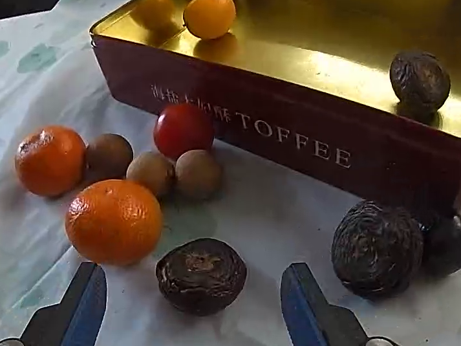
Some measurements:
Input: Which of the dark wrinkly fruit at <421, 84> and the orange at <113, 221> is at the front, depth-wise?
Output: the orange
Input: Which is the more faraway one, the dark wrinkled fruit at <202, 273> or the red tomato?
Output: the red tomato
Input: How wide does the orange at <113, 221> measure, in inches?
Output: 1.7 in
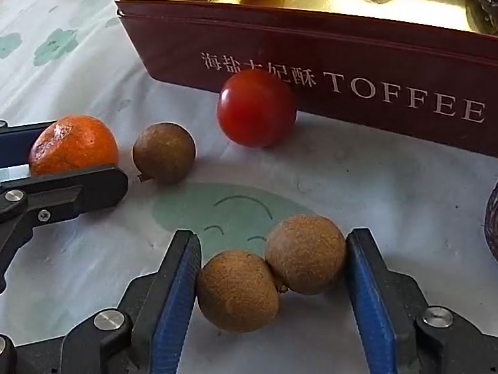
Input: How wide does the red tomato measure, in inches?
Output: 1.2 in
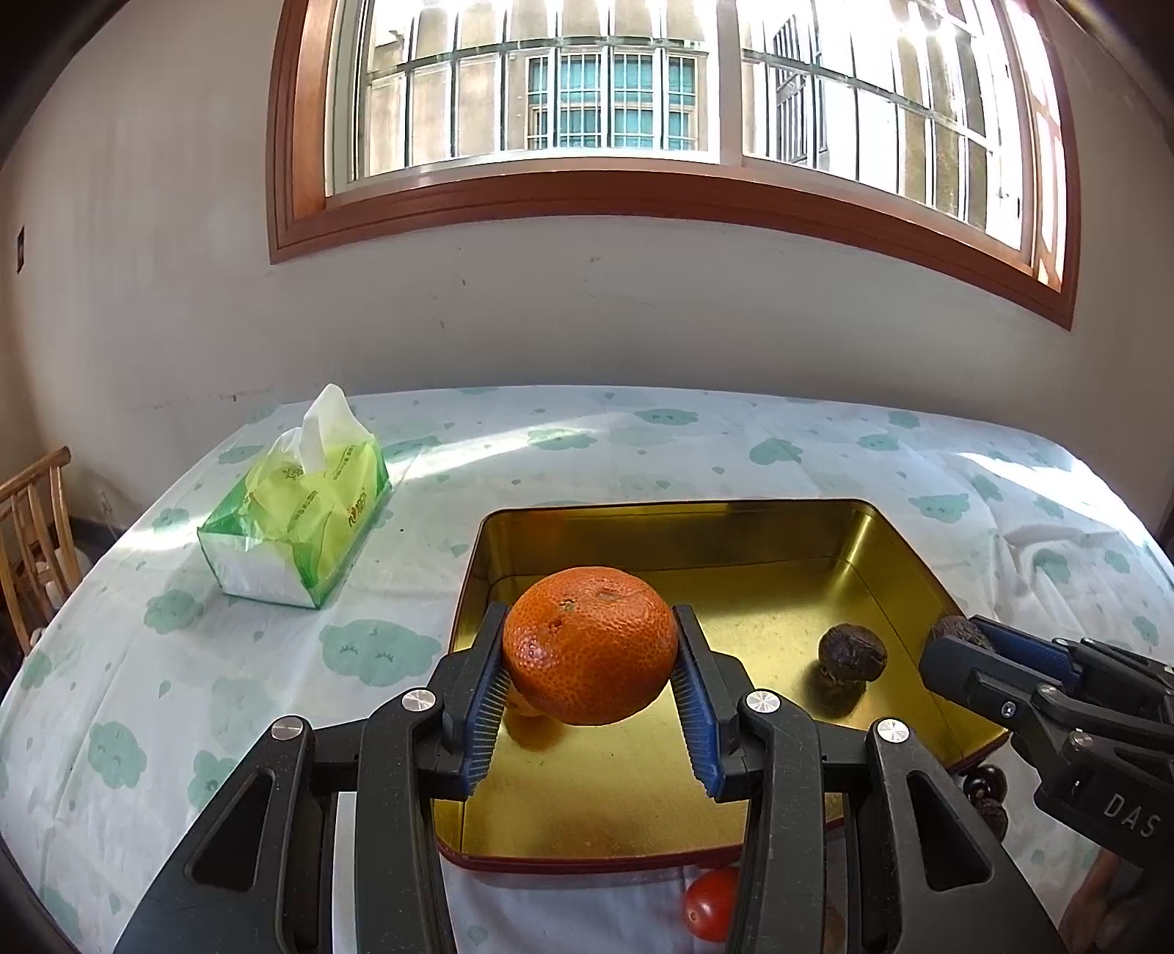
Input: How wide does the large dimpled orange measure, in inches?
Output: 1.6 in
